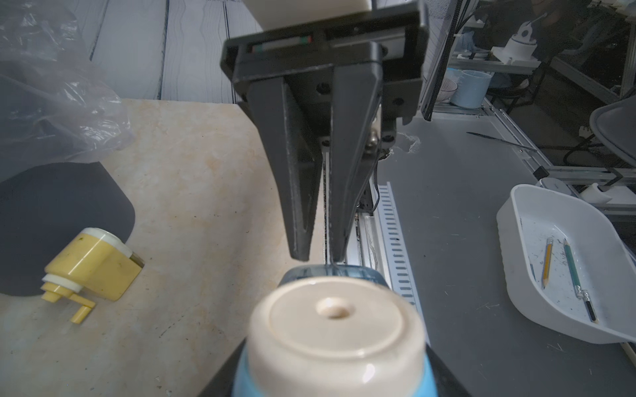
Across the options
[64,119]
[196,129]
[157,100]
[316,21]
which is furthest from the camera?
[157,100]

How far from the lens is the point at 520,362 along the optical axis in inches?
12.05

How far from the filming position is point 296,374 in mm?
49

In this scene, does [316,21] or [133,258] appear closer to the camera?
[316,21]

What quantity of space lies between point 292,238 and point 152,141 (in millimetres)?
589

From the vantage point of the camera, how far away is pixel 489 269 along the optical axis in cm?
38.9

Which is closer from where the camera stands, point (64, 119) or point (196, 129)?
point (64, 119)

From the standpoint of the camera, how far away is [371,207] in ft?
1.453

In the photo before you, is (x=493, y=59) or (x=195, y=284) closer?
(x=195, y=284)

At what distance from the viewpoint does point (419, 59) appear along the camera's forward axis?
0.108m

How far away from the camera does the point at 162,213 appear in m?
0.408

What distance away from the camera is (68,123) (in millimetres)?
236

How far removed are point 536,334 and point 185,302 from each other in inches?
20.40

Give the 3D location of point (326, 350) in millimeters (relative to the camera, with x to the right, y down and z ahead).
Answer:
(0, 30, 50)

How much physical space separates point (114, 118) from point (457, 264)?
551 millimetres

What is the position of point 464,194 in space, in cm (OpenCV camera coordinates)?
(30.7, -3.4, 49.5)

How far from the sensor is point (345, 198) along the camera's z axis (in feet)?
0.330

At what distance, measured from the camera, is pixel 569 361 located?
31.1 cm

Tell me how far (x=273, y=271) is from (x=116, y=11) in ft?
2.454

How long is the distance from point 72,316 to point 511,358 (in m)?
0.605

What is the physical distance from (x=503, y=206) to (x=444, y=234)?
0.129 m

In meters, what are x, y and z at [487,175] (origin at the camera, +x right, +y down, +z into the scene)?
(0.389, -0.080, 0.538)

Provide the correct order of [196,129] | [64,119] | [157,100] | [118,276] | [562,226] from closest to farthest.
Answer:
1. [64,119]
2. [118,276]
3. [562,226]
4. [196,129]
5. [157,100]
